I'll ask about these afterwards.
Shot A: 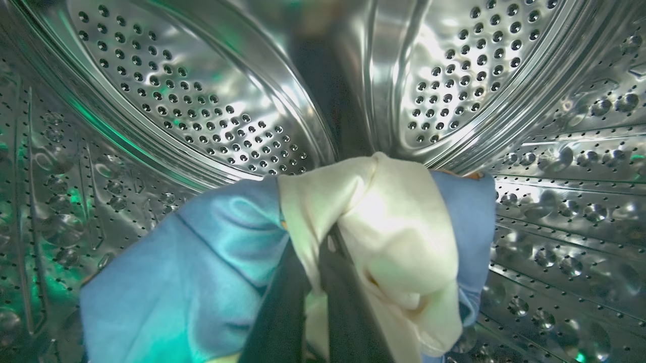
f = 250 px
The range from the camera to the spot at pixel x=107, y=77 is 8.0 in.
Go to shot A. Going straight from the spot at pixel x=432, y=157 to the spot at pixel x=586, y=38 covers 5.8 in.
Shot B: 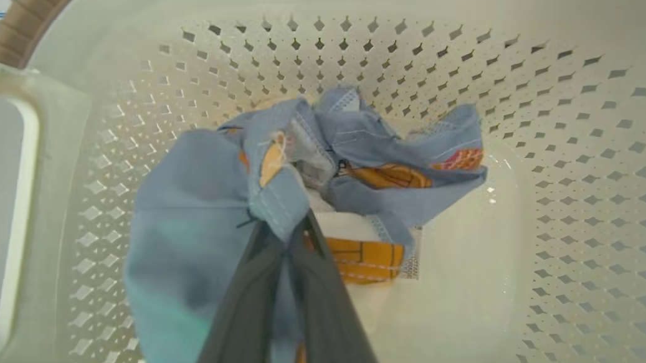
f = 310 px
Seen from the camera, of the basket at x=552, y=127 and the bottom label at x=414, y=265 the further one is the bottom label.
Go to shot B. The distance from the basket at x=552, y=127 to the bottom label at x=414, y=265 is 4.7 in.
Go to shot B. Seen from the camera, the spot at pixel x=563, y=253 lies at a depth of 7.5 in.
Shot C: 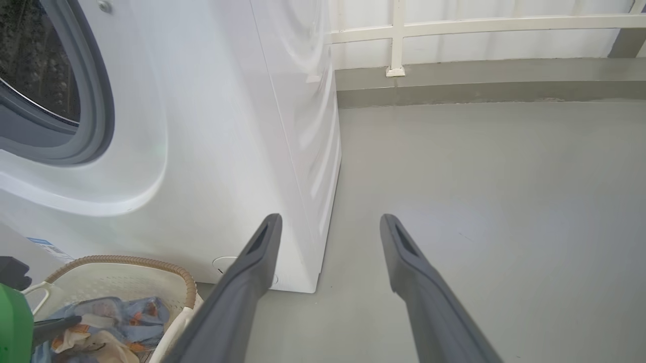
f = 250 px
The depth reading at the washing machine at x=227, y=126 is 7.7 in.
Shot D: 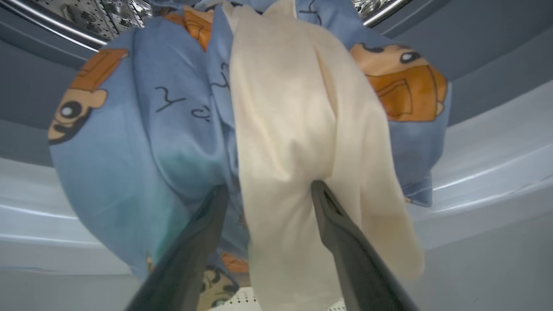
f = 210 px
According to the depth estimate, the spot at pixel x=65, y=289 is 11.9 in from the camera.
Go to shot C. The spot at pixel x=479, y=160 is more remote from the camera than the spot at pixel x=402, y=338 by 10.1 in.
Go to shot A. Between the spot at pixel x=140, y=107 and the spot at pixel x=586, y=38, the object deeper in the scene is the spot at pixel x=140, y=107.
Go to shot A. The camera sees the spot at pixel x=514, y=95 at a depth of 8.4 in.
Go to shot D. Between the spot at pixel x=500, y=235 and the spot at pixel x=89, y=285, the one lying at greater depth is the spot at pixel x=500, y=235.
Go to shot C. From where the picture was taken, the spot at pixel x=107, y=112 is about 8.9 in away.
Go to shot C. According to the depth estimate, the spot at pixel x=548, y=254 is 16.2 in from the camera.
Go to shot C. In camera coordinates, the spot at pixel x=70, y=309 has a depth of 13.6 in.
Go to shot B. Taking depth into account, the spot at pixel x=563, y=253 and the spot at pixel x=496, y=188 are 2.1 in apart.
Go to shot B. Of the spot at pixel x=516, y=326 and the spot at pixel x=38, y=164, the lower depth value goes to the spot at pixel x=38, y=164.
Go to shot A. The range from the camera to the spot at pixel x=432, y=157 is 10.1 in.
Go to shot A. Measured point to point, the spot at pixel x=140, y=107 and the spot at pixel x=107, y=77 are 1.3 in apart.
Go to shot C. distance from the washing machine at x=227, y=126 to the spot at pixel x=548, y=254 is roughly 21.2 in
